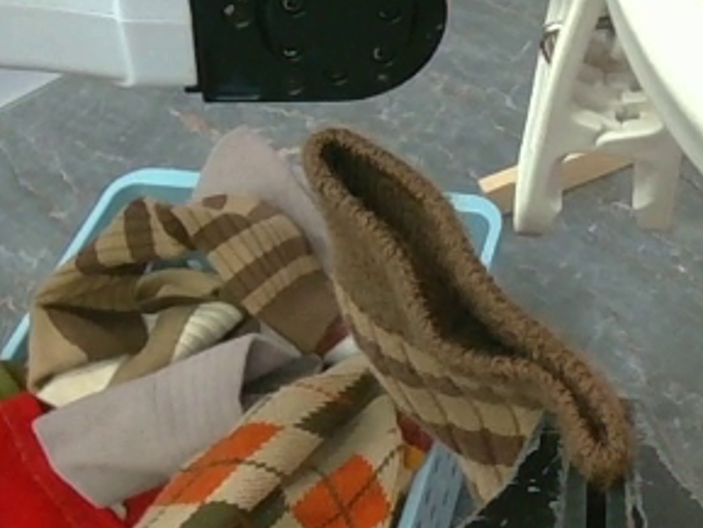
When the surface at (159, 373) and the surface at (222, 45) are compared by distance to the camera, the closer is the surface at (222, 45).
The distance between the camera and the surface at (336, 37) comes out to eleven inches.
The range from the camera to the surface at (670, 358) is twenty-one inches.
